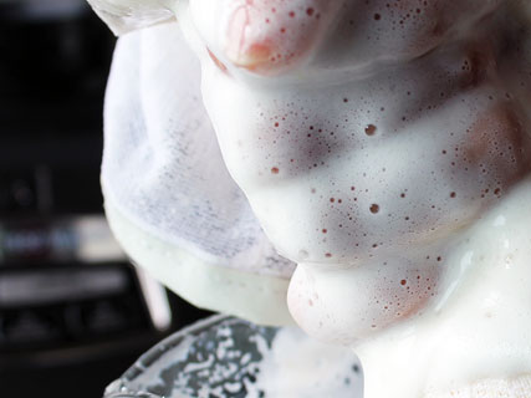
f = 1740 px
Taking 1 meter as the threshold, is the straining cloth beyond it from the camera? (yes/no)
No.
Taking 0.82 meters as the threshold, is the surface at (163,204) beyond it from the camera? (yes/no)
No.
Taking 0.79 meters as the threshold, is the surface at (510,265) beyond it from the camera? (yes/no)
No.
Taking 0.7 meters as the threshold, is the surface at (399,367) beyond it from the camera? (yes/no)
No.
Taking 0.84 meters as the threshold, is the surface at (424,210) beyond it from the camera? (yes/no)
No.
Tell me the distance between the surface at (399,367) and the straining cloth near (183,185).
Around 0.091 meters.
